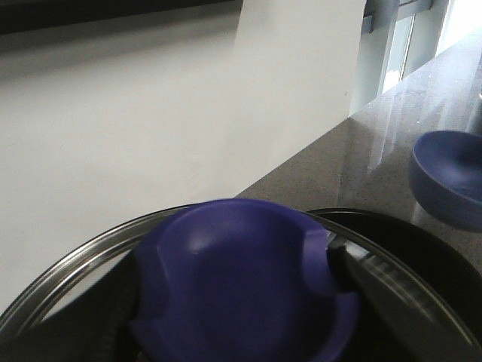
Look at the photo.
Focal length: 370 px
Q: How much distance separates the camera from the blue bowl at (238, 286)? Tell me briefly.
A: The camera is separated from the blue bowl at (238, 286) by 3.9 inches.
